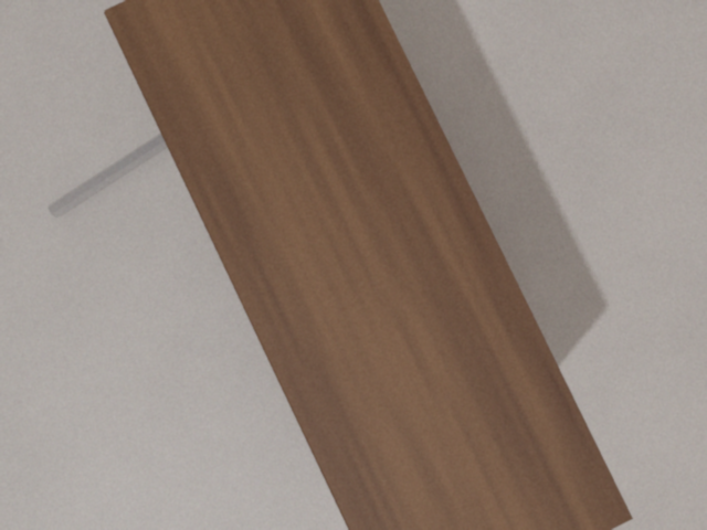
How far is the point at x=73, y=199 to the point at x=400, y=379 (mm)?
200

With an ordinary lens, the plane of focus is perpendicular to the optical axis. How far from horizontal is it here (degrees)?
3

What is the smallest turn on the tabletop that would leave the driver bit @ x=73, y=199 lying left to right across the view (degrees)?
33

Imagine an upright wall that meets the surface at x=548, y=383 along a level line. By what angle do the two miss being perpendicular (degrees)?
0

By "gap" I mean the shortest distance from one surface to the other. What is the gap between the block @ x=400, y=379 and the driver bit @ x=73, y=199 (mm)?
12

